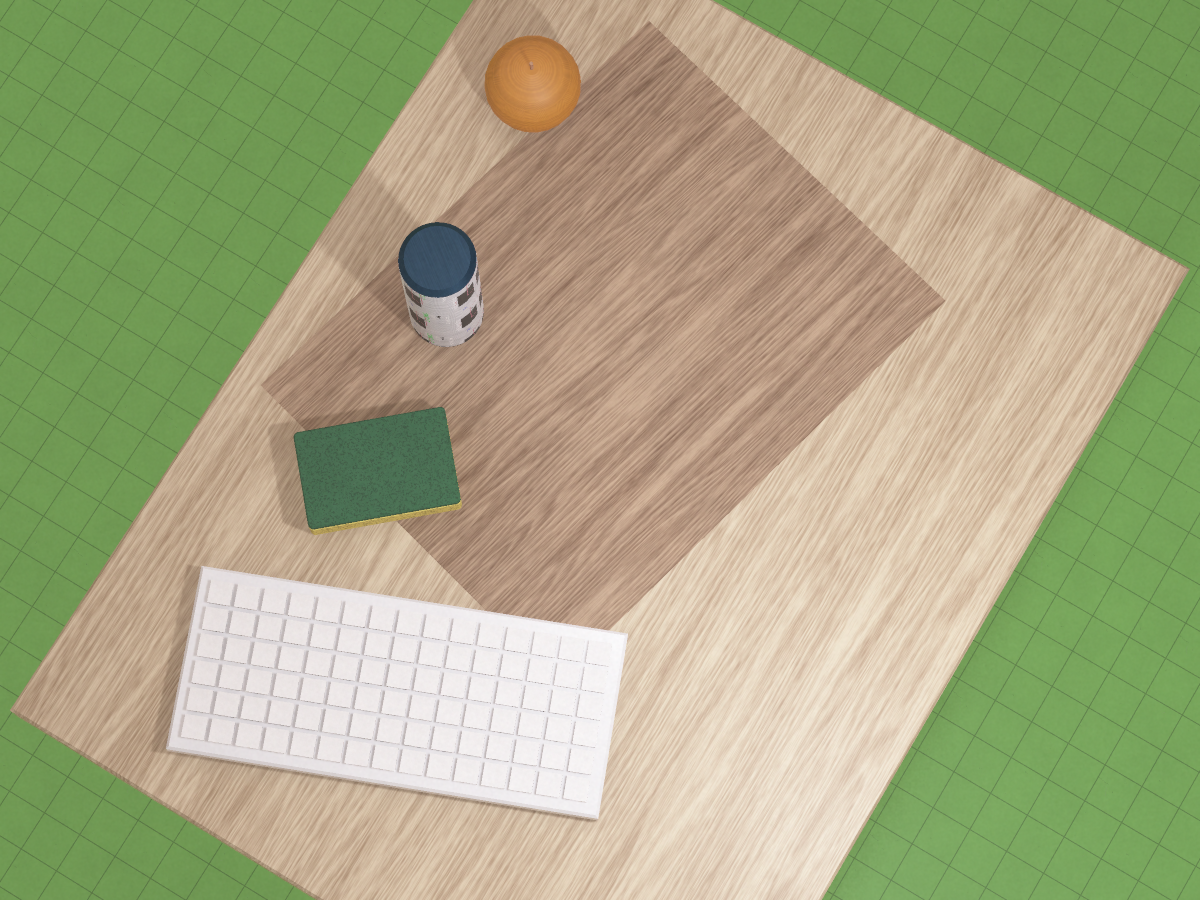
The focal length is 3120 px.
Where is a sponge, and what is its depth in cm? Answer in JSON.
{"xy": [377, 470], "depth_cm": 217.3}
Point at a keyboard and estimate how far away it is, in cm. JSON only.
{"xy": [398, 692], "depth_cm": 214.5}
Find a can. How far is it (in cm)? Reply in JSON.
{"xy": [441, 284], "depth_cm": 209.1}
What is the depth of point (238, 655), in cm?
215.1
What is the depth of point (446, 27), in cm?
310.9
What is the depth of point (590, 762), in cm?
213.3
